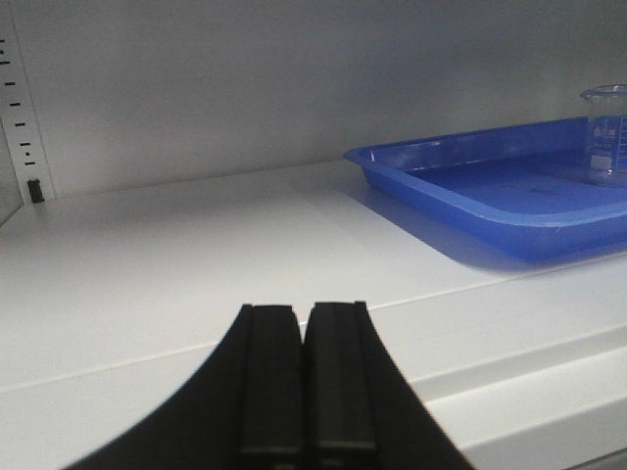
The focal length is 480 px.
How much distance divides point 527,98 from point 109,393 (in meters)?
0.629

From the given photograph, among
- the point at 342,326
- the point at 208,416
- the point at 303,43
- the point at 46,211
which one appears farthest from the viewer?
the point at 303,43

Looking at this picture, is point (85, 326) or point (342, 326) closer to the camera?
point (342, 326)

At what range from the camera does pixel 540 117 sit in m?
0.658

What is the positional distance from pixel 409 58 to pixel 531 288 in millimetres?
411

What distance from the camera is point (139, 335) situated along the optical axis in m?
0.229

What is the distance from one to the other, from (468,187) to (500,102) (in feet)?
0.904

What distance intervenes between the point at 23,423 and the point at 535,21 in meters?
0.673

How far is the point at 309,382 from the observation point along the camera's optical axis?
0.284 ft

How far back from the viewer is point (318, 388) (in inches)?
3.22

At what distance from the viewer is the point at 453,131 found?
627mm

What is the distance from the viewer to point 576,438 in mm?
167

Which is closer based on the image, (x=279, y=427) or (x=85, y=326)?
(x=279, y=427)

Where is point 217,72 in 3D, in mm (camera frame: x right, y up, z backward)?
(-93, 153, -526)

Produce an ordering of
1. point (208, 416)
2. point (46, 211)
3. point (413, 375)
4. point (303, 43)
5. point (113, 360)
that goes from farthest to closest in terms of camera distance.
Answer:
point (303, 43)
point (46, 211)
point (113, 360)
point (413, 375)
point (208, 416)

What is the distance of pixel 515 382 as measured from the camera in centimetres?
18.0

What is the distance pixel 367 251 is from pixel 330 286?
0.165ft

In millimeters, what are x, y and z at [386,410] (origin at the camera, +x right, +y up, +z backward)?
(13, -31, -76)

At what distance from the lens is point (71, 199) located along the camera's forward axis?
1.675 feet

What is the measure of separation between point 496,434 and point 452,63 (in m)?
0.526

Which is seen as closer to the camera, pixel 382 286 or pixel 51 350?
pixel 51 350

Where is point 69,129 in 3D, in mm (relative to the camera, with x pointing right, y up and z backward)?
(-241, 87, -503)

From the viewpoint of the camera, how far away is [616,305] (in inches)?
8.56
